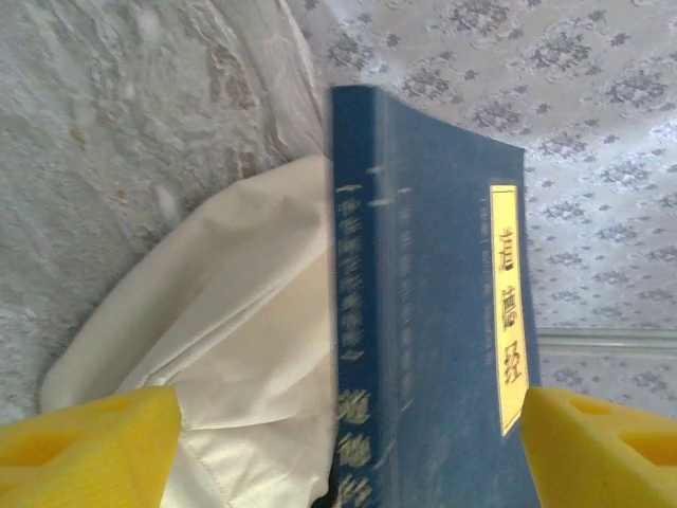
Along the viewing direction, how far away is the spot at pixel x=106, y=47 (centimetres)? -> 22.1 cm
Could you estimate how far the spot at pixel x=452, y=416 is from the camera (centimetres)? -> 11.2 cm
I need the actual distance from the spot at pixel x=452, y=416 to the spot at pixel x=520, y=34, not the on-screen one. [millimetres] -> 389 mm
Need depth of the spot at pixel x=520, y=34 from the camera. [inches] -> 15.0 in
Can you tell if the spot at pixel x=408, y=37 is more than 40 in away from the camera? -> nope
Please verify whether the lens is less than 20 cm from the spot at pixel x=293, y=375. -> nope
